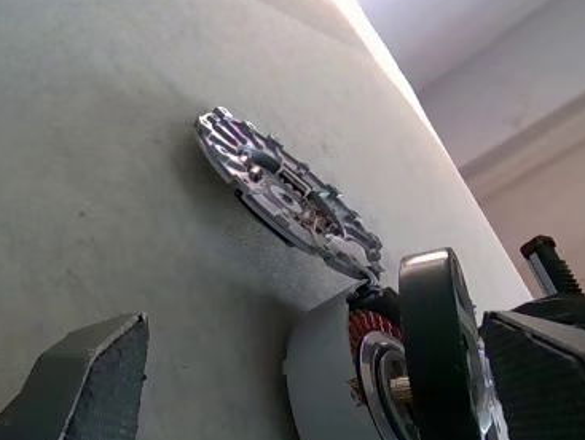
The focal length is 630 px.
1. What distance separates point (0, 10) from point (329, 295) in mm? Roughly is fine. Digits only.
144
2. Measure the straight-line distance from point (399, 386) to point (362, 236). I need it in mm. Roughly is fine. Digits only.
71
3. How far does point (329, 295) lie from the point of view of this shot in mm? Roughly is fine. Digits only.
238
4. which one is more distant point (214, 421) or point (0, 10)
point (0, 10)
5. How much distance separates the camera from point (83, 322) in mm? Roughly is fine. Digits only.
132
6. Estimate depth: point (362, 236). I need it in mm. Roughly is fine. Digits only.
239
